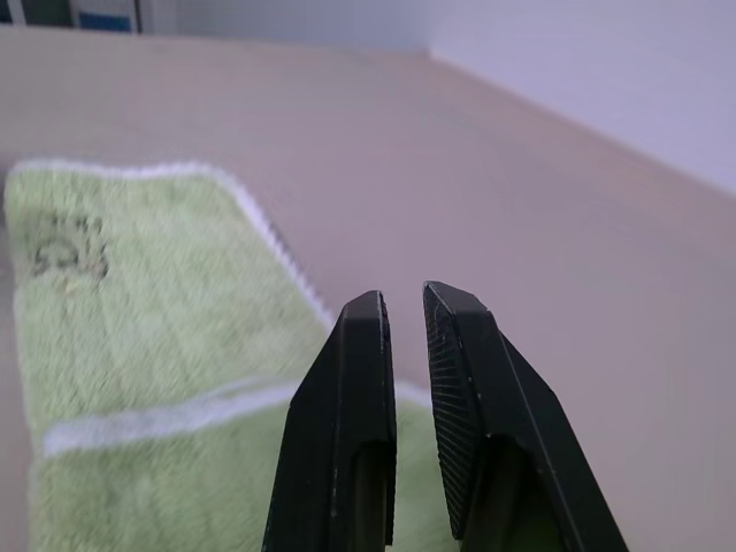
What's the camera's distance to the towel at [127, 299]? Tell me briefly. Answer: About 21.1 cm from the camera.
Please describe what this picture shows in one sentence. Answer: Two black gripper jaws extend over a light green cloth with white edging and a dark marking near one corner, which lies on a plain, pale surface beside a light-coloured wall.
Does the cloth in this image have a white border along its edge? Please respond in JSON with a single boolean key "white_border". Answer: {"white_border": true}
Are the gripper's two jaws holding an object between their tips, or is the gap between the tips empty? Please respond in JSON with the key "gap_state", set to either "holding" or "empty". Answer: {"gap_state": "empty"}
